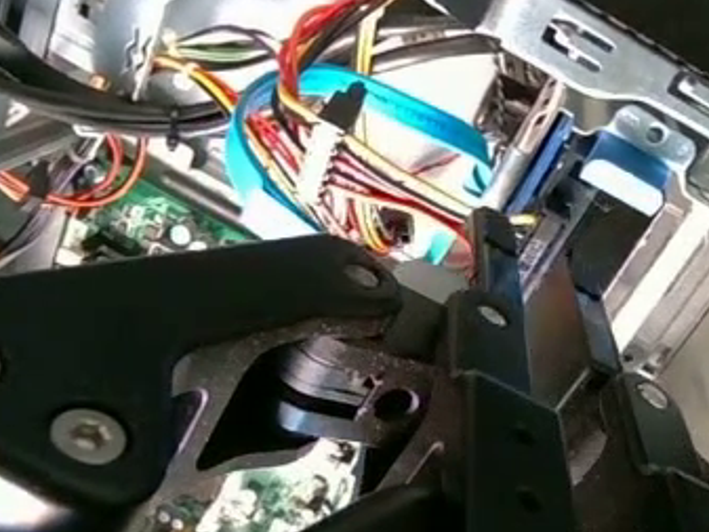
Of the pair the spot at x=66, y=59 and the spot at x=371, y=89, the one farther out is the spot at x=66, y=59.
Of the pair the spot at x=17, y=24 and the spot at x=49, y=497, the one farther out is the spot at x=17, y=24.
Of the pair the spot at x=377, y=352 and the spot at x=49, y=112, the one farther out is the spot at x=49, y=112.
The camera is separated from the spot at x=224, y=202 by 35.4 centimeters.
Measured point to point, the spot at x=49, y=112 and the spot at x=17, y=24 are 9.3 centimeters apart.
